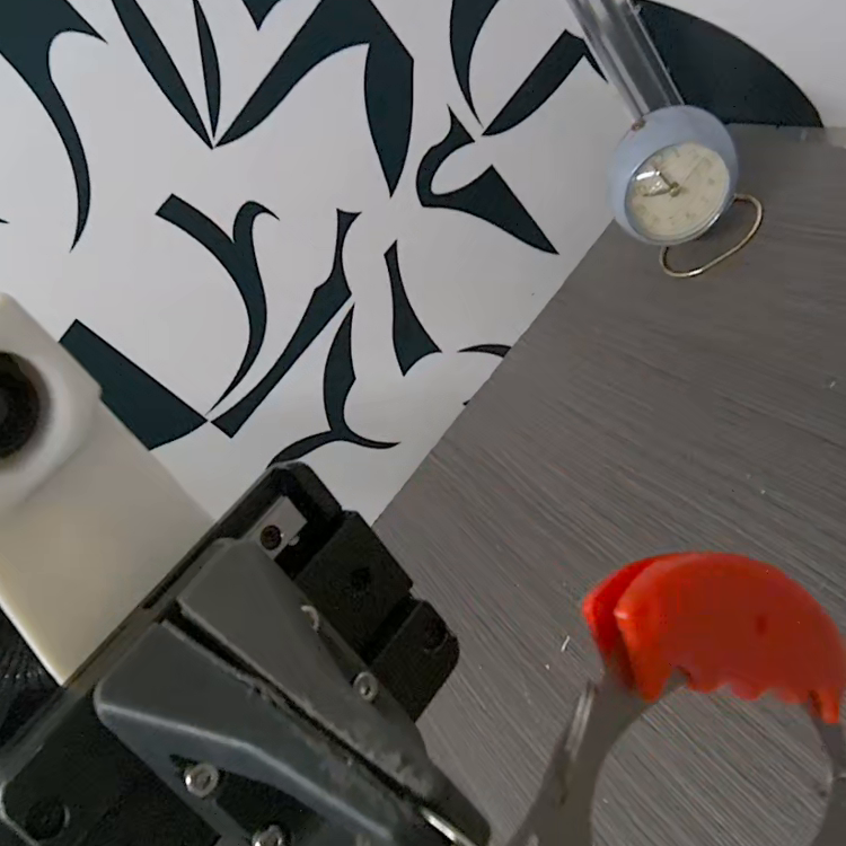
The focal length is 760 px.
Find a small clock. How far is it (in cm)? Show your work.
Pixel: (676, 162)
Endpoints: (626, 136), (721, 214)
Apparent size = sqrt((721 - 626)**2 + (214 - 136)**2) = 123 px
Actual size ~ 8.7 cm
Distance from the camera = focal length * actual size / apparent size = 760 * 8.7 / 123 = 53.8 cm
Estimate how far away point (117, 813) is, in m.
0.162
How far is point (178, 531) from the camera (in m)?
0.179
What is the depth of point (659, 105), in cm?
68.9
